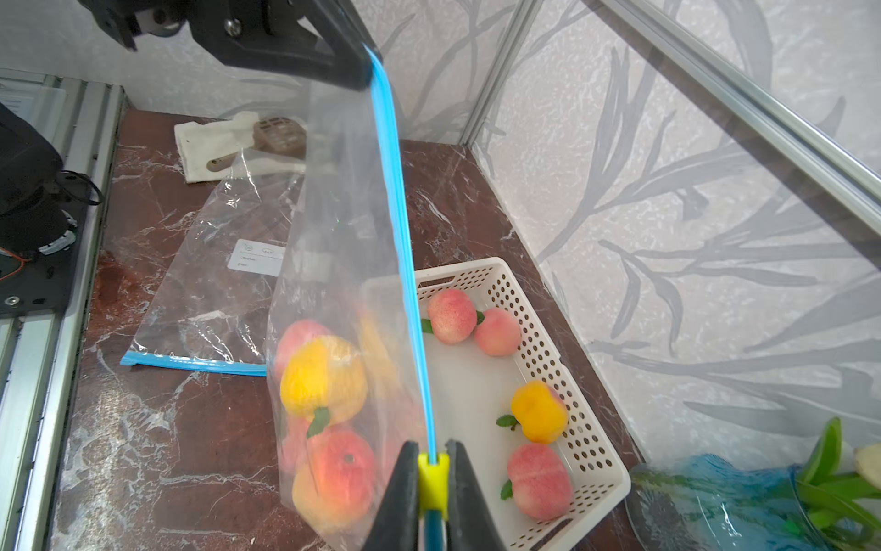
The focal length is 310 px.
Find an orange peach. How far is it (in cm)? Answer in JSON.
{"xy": [537, 469], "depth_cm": 37.5}
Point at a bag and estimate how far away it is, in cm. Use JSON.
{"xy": [203, 324], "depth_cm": 38.9}
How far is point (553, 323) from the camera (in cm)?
60.4
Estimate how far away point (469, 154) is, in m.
0.829
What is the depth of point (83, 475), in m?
0.287
